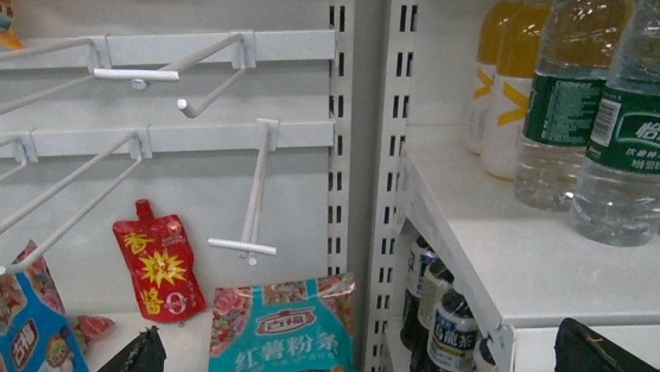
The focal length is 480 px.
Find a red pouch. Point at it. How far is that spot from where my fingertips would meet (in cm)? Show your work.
Where the fingertips would meet: at (355, 354), depth ≈ 10.0 cm
Red pouch: at (153, 244), depth ≈ 62.4 cm
Forward = object depth - fingertip depth = 62.4 - 10.0 = 52.4 cm
Right of the fingertips ≈ -21.8 cm
Down from the fingertips ≈ -2.5 cm
Straight-line distance = √(forward² + right² + down²) = √(52.4² + (-21.8)² + (-2.5)²) = 56.8 cm
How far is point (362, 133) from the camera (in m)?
0.609
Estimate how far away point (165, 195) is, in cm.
60.4
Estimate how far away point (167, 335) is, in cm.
64.6
